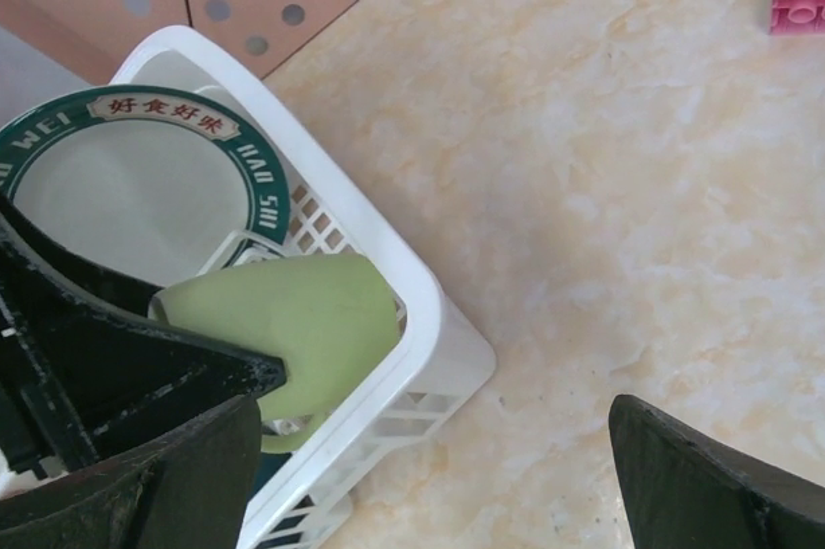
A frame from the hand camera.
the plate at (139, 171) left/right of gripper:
Left.
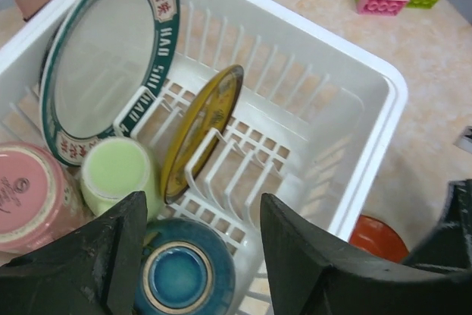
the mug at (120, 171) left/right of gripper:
Left.
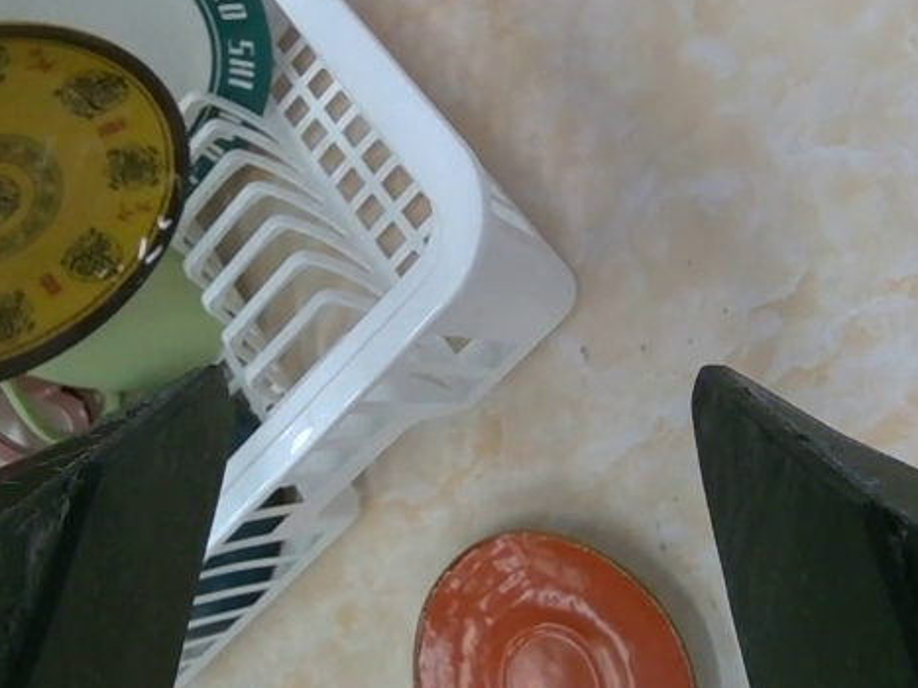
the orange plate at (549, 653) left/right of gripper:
Right.
